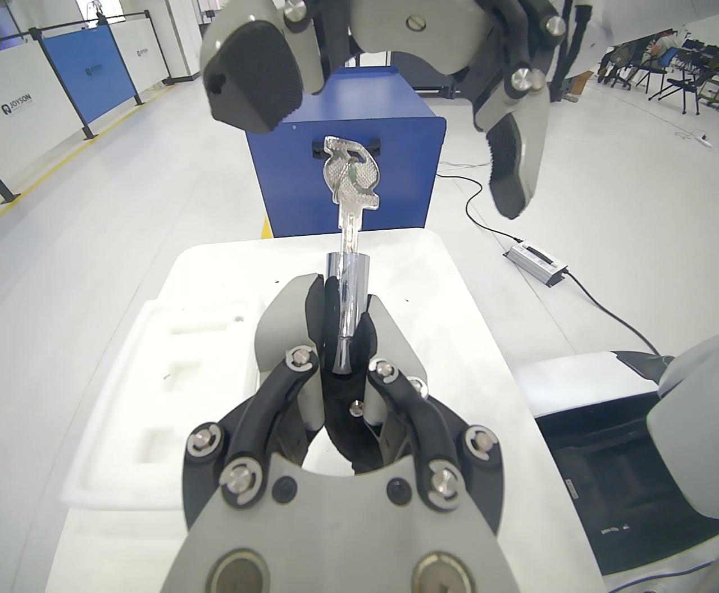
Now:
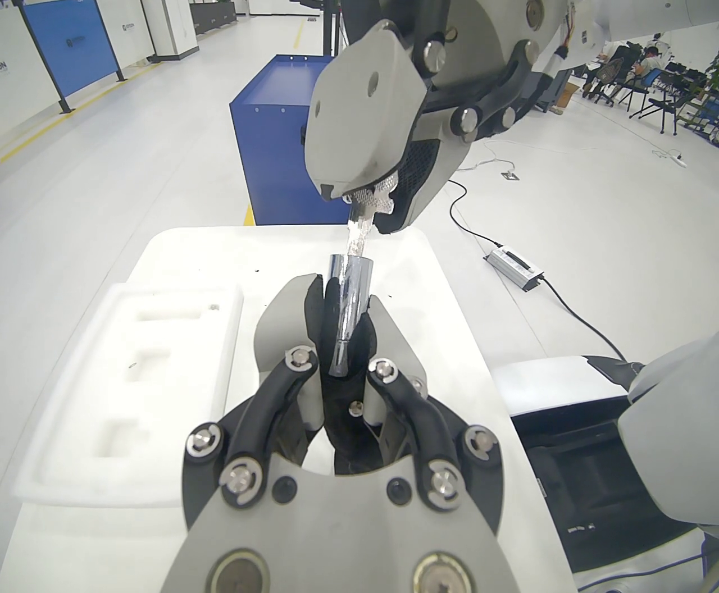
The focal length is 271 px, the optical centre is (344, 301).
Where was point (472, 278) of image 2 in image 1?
[492, 276]
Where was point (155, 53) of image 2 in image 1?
[169, 75]
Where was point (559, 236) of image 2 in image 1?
[582, 227]
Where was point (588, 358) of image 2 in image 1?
[618, 353]
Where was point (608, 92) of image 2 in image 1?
[624, 75]
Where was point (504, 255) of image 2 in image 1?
[525, 251]
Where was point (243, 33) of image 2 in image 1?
hidden
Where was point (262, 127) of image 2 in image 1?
[275, 145]
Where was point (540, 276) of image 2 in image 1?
[564, 270]
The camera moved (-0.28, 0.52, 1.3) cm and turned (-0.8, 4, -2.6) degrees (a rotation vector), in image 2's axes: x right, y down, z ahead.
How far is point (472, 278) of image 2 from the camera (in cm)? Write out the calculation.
Same point in image 1: (492, 276)
Lens distortion: small
With the camera's turn undone = (492, 276) rotated by (0.8, -4, 2.6) degrees = (469, 279)
Shift in x = 469 − 472 = -3 px, too small to triangulate
Estimated depth ≈ 141.0 cm
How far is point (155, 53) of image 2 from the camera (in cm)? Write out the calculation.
Same point in image 1: (169, 75)
Lens distortion: too large to triangulate
Estimated depth ≈ 439.8 cm
